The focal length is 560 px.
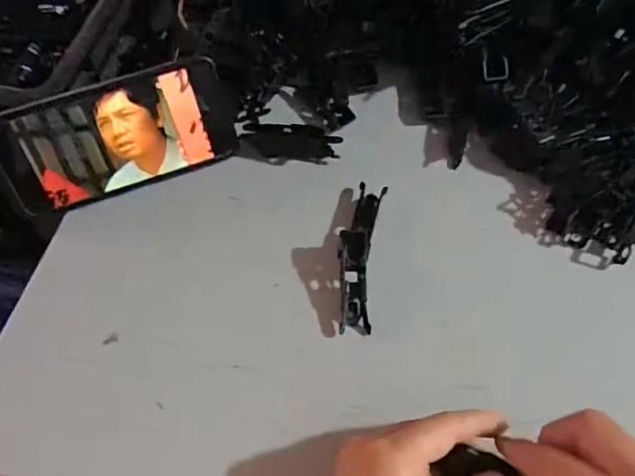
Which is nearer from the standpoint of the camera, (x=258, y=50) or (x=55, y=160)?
(x=55, y=160)

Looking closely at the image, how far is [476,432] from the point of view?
290 millimetres

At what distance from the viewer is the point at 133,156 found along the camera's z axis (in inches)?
16.23

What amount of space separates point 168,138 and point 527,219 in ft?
0.88

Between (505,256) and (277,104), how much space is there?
0.22 m

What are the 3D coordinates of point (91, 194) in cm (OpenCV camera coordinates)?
(-17.0, -3.3, 41.8)

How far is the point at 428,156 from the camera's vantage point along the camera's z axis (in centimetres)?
43.6

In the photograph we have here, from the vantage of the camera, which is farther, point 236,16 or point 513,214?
point 236,16

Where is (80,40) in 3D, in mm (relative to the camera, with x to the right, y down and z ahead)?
(-182, -152, 427)

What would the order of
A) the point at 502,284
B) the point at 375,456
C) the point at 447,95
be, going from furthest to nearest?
the point at 447,95 > the point at 502,284 > the point at 375,456

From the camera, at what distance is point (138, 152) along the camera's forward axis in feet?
1.35

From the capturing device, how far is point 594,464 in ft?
0.81

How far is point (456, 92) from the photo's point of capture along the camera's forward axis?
45.6 cm

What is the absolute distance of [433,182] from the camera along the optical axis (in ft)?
1.38

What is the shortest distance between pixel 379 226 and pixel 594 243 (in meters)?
0.15

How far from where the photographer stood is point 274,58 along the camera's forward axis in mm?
473

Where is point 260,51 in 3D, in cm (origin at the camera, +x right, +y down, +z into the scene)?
(-4.8, -15.6, 47.0)

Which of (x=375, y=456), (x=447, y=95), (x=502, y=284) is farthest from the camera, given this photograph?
(x=447, y=95)

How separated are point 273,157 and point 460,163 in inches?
5.63

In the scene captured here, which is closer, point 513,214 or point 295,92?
point 513,214

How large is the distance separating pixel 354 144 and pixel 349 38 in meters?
0.10

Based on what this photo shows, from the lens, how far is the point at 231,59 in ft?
1.54

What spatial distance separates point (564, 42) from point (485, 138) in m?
0.09
